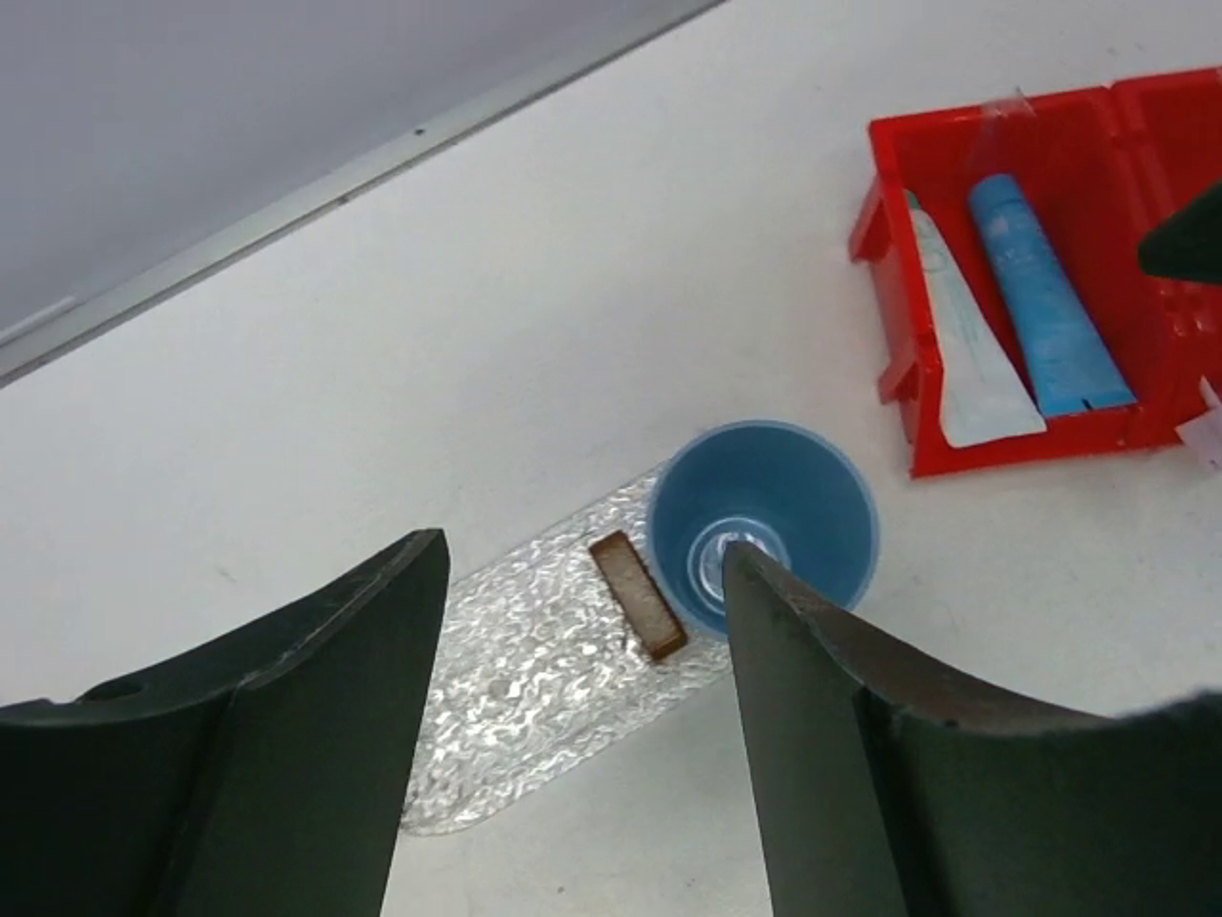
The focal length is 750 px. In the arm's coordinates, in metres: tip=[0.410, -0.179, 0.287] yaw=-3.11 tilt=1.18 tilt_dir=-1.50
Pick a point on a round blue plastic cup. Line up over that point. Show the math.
Round blue plastic cup: pixel (770, 486)
Spot straight below the gripper: (639, 628)
Error right in the image ≈ 0.061 m
Error up in the image ≈ 0.067 m
Image right, in the arm's axes = (cos(yaw), sin(yaw)) = (cos(-3.11), sin(-3.11)) = (-1.000, -0.032)
Image up, in the arm's axes = (-sin(yaw), cos(yaw)) = (0.032, -1.000)
Move = error right × image right + error up × image up = 0.061 × (-1.000, -0.032) + 0.067 × (0.032, -1.000) = (-0.059, -0.069) m
Target = tip + move = (0.410, -0.179) + (-0.059, -0.069) = (0.351, -0.248) m
Distance to move = √((-0.059)² + (-0.069)²) = 0.091 m
Lined up already (within 0.02 m)? 0.091 ≥ 0.02, so no
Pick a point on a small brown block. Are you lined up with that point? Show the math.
Small brown block: pixel (617, 558)
Spot straight below the gripper: (639, 628)
Error right in the image ≈ -0.009 m
Error up in the image ≈ 0.030 m
Image right, in the arm's axes = (cos(yaw), sin(yaw)) = (cos(-3.11), sin(-3.11)) = (-1.000, -0.032)
Image up, in the arm's axes = (-sin(yaw), cos(yaw)) = (0.032, -1.000)
Move = error right × image right + error up × image up = -0.009 × (-1.000, -0.032) + 0.030 × (0.032, -1.000) = (0.010, -0.030) m
Target = tip + move = (0.410, -0.179) + (0.010, -0.030) = (0.420, -0.209) m
Distance to move = √(0.010² + (-0.030)²) = 0.032 m
Lined up (within 0.02 m)? 0.032 ≥ 0.02, so no
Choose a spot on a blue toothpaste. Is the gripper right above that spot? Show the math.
Blue toothpaste: pixel (1075, 377)
Spot straight below the gripper: (639, 628)
Error right in the image ≈ 0.218 m
Error up in the image ≈ 0.127 m
Image right, in the arm's axes = (cos(yaw), sin(yaw)) = (cos(-3.11), sin(-3.11)) = (-1.000, -0.032)
Image up, in the arm's axes = (-sin(yaw), cos(yaw)) = (0.032, -1.000)
Move = error right × image right + error up × image up = 0.218 × (-1.000, -0.032) + 0.127 × (0.032, -1.000) = (-0.214, -0.134) m
Target = tip + move = (0.410, -0.179) + (-0.214, -0.134) = (0.196, -0.313) m
Distance to move = √((-0.214)² + (-0.134)²) = 0.252 m
Lined up (within 0.02 m)? 0.252 ≥ 0.02, so no
